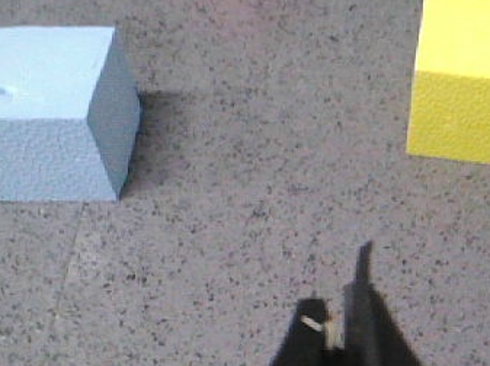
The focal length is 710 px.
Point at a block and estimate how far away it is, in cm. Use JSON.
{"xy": [44, 114], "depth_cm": 30.5}
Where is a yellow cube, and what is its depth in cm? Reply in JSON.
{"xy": [483, 68], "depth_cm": 31.7}
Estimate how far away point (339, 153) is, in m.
0.36
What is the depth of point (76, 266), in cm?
32.3
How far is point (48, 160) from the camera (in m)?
0.32
